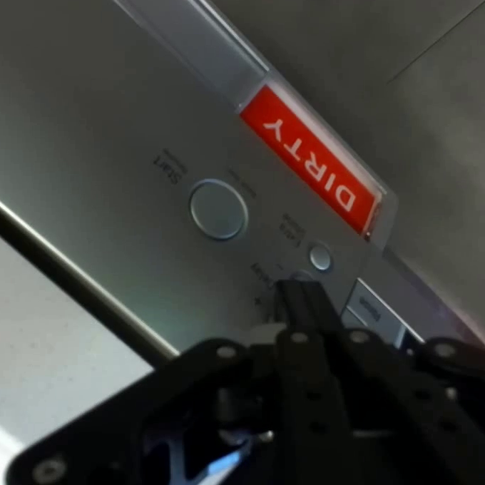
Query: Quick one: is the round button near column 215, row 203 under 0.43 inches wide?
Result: No
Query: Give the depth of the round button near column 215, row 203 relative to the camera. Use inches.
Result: 7.1 inches
